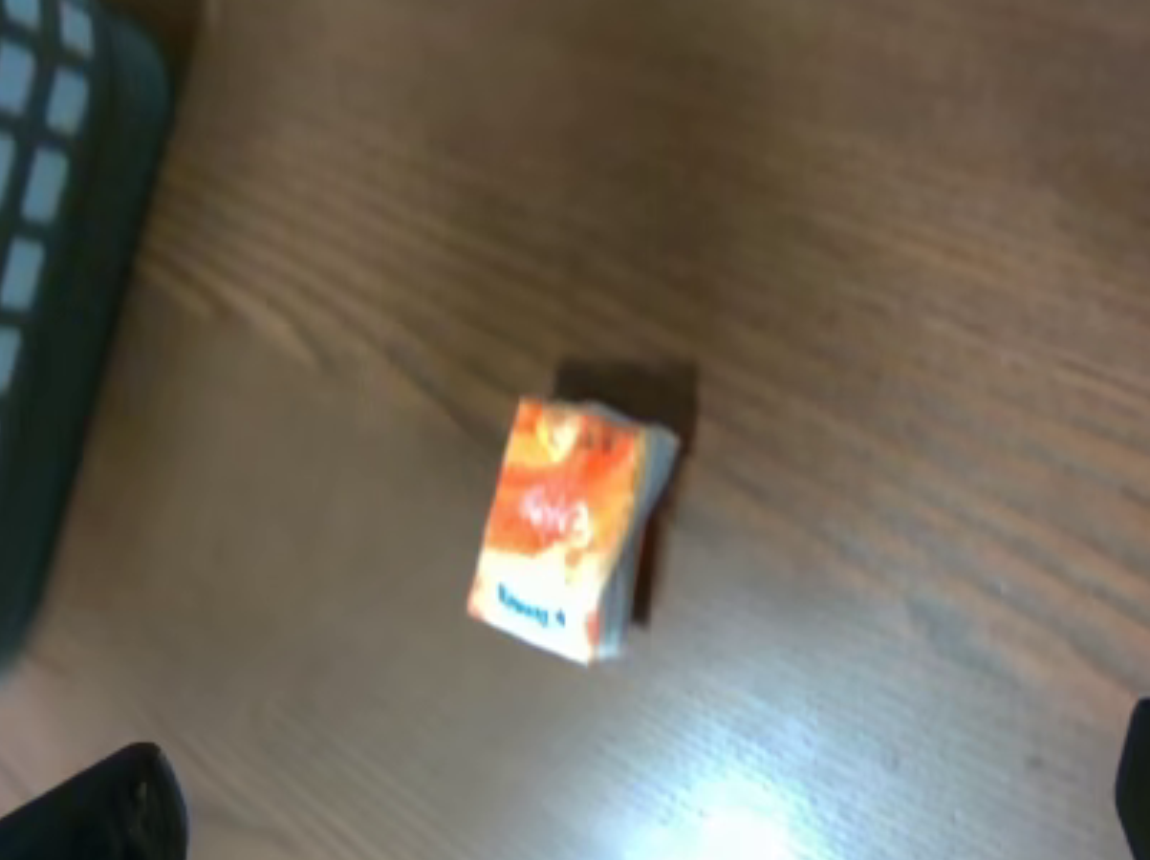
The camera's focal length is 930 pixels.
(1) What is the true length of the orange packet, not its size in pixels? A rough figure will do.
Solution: About 75mm, I think.
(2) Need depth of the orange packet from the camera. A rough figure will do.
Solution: Close to 283mm.
